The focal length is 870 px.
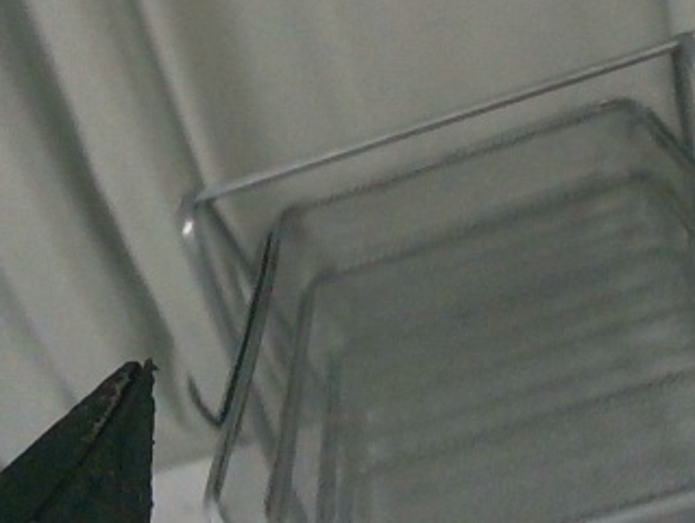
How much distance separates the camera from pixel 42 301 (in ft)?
2.10

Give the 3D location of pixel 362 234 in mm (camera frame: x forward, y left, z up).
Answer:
(641, -12, 21)

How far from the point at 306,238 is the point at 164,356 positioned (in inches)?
5.72

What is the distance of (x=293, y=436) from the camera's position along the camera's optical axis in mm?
494

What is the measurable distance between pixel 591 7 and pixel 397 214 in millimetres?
199

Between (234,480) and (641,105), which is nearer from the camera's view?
(234,480)

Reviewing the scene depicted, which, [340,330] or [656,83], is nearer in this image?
[656,83]

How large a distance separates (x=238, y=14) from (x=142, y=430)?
1.626 feet

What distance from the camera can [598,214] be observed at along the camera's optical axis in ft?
2.08

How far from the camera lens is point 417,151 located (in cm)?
61.2

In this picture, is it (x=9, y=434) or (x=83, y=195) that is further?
(x=9, y=434)

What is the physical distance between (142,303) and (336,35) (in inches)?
9.73

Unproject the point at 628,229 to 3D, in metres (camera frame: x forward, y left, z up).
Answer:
(0.641, -0.211, 0.024)

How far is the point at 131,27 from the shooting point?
1.781 feet

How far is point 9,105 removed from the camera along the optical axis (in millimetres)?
567

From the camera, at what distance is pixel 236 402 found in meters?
0.44

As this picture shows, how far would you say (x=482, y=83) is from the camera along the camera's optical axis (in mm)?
590
